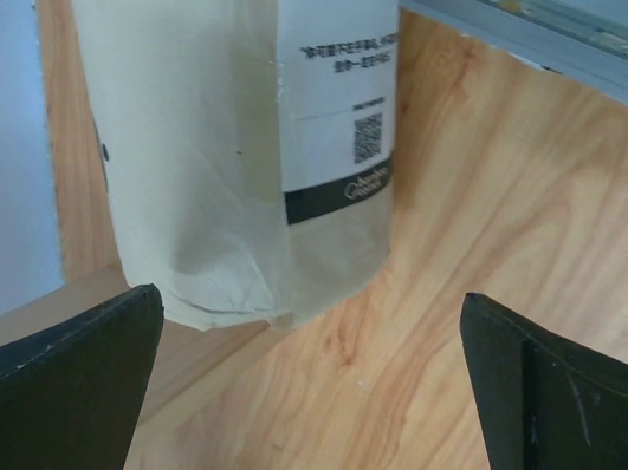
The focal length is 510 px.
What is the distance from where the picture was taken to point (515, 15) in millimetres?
169

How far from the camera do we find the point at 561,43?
0.17 m

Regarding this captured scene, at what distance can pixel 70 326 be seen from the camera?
11.1 centimetres

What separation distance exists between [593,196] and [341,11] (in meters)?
0.11

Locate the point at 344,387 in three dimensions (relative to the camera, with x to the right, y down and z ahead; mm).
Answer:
(18, 88, 292)

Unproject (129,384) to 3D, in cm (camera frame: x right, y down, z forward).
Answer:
(-4.6, 3.7, 12.7)

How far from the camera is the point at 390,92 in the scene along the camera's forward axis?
163mm

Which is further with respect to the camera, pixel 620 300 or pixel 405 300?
pixel 405 300

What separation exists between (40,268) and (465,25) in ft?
1.40

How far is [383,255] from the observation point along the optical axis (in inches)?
7.66

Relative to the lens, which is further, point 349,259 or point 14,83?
point 14,83

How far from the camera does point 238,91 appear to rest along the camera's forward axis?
134 mm

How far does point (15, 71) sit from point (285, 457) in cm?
33.8

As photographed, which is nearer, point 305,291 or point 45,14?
point 305,291

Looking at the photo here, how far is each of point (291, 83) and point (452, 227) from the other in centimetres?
10.6

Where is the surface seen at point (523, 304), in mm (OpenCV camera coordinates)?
(86, 28, 204)

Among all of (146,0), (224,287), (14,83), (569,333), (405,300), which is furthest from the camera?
(14,83)

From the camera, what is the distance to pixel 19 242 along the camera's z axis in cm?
43.8

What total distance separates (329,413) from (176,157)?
21.6 centimetres

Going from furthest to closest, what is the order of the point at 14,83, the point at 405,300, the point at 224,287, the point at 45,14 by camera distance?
1. the point at 14,83
2. the point at 45,14
3. the point at 405,300
4. the point at 224,287

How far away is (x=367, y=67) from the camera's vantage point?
14.7 centimetres

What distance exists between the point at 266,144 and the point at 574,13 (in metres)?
0.11

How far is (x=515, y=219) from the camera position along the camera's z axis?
193mm
